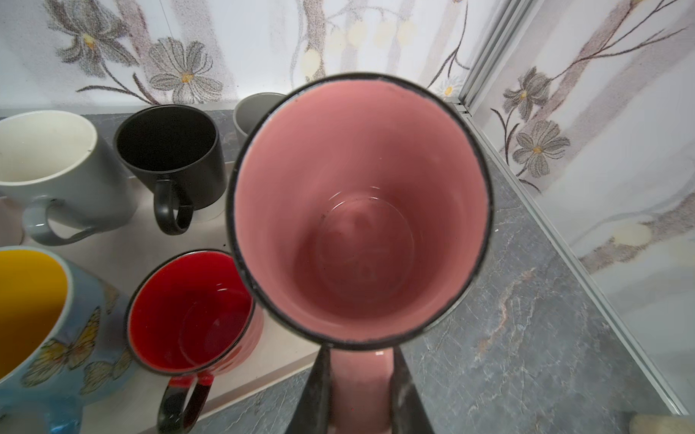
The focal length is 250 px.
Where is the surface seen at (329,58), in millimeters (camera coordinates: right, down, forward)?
(-31, -272, 461)

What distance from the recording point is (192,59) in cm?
40.4

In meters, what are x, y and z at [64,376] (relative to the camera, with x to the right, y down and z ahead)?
(-0.183, 0.096, 0.175)

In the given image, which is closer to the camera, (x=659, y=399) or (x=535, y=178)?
(x=659, y=399)

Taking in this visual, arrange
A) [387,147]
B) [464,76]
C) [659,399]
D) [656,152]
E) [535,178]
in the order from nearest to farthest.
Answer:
[387,147] < [659,399] < [656,152] < [535,178] < [464,76]

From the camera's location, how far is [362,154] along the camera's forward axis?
0.340ft

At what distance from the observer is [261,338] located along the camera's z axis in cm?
26.7

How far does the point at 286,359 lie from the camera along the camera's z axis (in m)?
0.262

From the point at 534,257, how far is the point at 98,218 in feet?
1.841

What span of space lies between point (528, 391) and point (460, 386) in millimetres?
86

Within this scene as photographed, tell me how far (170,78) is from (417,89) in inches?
19.01

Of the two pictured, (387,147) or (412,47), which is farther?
(412,47)

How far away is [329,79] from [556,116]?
536 millimetres

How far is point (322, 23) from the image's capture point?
1.364 feet

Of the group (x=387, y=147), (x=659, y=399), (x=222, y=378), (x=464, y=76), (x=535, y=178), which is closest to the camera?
(x=387, y=147)

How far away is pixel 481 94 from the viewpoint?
0.561 metres

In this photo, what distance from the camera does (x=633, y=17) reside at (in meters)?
0.325

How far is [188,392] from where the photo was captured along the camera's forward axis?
0.188 m

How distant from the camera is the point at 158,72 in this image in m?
0.404

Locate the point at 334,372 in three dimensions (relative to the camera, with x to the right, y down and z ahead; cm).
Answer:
(-0.3, 4.1, 7.3)

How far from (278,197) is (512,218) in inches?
17.39

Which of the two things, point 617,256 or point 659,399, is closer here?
point 659,399

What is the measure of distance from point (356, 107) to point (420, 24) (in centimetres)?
50.0
